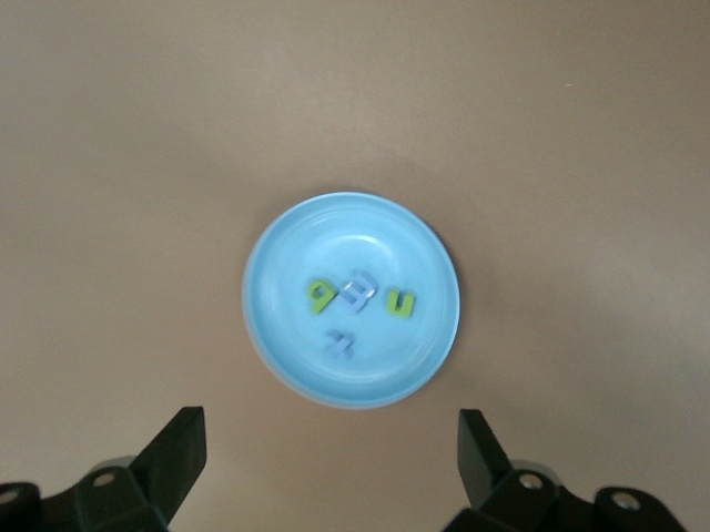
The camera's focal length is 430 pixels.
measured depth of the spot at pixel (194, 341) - 45.5 cm.
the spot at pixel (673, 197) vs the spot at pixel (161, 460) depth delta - 23.1 cm.
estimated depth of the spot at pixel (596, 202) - 35.9 cm.
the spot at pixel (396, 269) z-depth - 39.8 cm.
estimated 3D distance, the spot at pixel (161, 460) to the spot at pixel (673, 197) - 40.4 cm.
